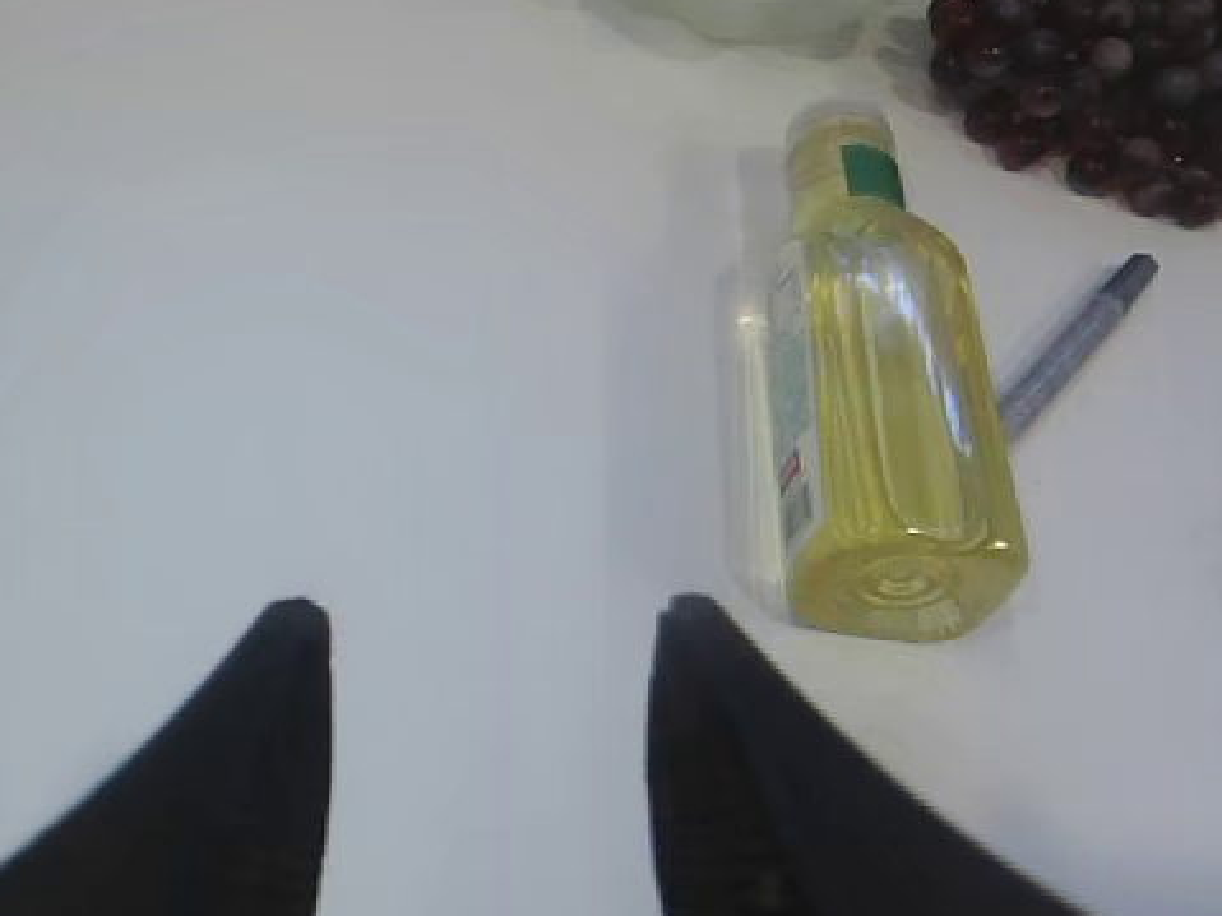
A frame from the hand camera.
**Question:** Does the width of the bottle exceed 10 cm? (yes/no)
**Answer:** No

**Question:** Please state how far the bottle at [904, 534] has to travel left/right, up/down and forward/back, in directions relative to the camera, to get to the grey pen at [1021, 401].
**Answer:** 7.6 cm right, then 3.3 cm up, then 10.0 cm forward

